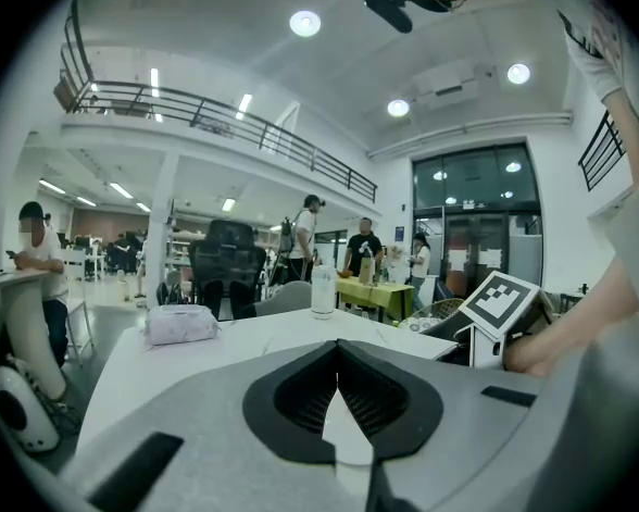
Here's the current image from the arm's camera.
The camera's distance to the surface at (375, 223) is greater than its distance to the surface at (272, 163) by 2.5 meters.
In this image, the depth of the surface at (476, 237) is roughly 3.2 meters.
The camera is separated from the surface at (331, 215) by 5.2 meters.
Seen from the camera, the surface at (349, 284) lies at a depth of 1.7 meters.
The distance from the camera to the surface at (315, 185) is 3.6 meters.
